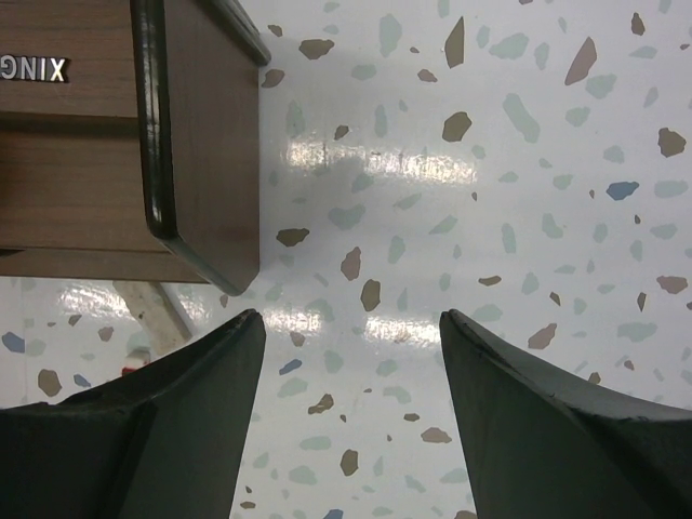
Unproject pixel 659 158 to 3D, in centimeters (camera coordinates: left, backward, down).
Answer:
(-18.6, -25.6, -6.6)

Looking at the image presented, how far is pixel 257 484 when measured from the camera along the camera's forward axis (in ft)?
0.960

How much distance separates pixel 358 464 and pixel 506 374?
236mm

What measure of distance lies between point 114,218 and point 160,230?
2.29 inches

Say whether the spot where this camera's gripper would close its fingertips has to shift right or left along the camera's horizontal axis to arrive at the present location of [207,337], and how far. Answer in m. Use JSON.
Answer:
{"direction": "left", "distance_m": 0.038}

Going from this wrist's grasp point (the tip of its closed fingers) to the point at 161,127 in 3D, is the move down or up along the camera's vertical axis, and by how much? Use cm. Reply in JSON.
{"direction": "up", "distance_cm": 5.6}

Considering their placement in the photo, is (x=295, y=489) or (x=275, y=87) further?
(x=295, y=489)

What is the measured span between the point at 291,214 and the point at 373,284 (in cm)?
6.6

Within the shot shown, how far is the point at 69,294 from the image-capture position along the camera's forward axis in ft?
0.856

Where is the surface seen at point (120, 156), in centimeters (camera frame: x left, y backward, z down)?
(8.9, -16.1, -4.2)

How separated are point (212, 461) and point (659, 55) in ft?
1.002

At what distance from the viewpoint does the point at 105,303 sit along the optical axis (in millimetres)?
263

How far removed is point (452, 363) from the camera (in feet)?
0.435

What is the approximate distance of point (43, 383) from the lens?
0.893ft

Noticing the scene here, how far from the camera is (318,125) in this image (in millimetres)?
246

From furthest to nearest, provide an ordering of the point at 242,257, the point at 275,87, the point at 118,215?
the point at 275,87 → the point at 242,257 → the point at 118,215

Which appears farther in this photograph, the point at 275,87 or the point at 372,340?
the point at 372,340

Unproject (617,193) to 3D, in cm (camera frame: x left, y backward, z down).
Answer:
(-16.2, -26.0, -4.5)

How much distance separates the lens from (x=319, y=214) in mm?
256

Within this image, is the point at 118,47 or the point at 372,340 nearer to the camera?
the point at 118,47

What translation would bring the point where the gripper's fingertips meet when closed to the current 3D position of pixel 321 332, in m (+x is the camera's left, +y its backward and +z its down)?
(0.020, -0.122, 0.024)

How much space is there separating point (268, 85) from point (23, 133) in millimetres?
124

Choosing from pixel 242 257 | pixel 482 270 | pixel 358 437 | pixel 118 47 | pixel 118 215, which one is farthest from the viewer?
pixel 358 437

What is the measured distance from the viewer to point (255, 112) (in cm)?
23.2

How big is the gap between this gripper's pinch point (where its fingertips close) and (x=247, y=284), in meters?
0.097

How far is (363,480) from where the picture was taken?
295 millimetres

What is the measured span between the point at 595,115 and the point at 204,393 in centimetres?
26.3
